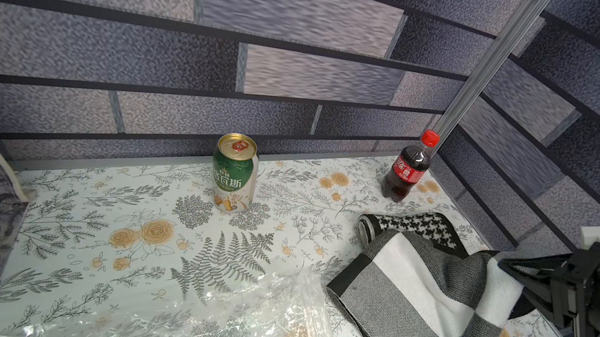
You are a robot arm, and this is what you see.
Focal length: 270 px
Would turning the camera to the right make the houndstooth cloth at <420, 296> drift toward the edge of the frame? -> no
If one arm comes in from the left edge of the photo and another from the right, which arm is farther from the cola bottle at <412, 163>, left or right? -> left
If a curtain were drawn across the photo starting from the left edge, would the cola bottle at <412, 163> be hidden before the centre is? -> no
